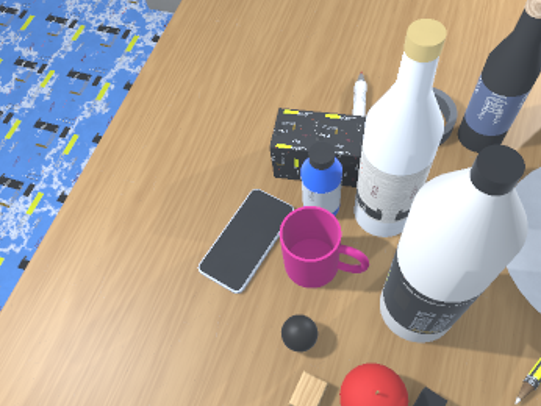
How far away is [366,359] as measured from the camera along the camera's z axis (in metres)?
0.571

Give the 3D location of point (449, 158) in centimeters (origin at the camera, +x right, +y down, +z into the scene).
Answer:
(24.7, -6.0, 69.1)

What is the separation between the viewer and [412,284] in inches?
17.66

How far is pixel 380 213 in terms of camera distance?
0.590 meters

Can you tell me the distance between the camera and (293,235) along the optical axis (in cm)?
61.7

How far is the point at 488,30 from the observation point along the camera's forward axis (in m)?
0.797

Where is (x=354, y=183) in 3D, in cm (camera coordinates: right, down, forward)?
(11.3, -2.5, 67.3)

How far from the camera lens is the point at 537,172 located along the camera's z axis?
65.0 centimetres

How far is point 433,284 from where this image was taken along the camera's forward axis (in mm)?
418

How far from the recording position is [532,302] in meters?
0.569
